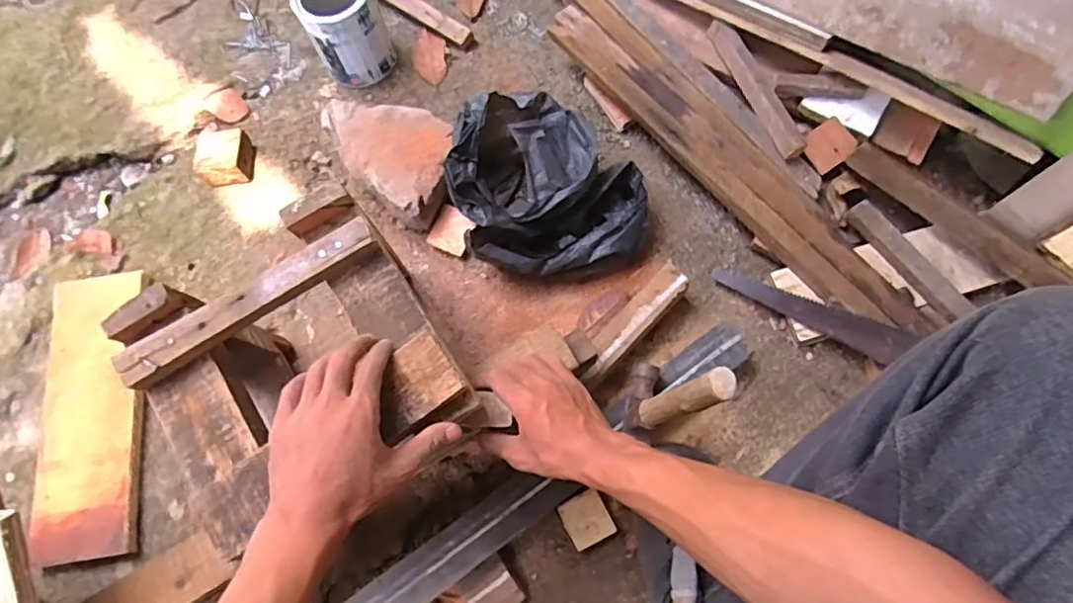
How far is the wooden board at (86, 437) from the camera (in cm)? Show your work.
Edges: (93, 277), (82, 562)
Actual span ≈ 35.6 cm
Span in the image = sqrt((93 - 82)^2 + (562 - 277)^2) = 285 px
Focal length ≈ 580 px
Distance = focal length * actual span / span in the image = 580 * 35.6 / 285 = 72.4 cm
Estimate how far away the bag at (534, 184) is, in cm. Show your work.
Edges: (446, 186), (645, 186)
Actual span ≈ 25.6 cm
Span in the image = 645 - 446 = 199 px
Distance = focal length * actual span / span in the image = 580 * 25.6 / 199 = 74.6 cm
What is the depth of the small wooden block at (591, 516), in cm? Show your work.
Edges: (574, 496), (599, 543)
Actual span ≈ 6.2 cm
Span in the image = sqrt((599 - 574)^2 + (543 - 496)^2) = 53 px
Distance = focal length * actual span / span in the image = 580 * 6.2 / 53 = 67.8 cm
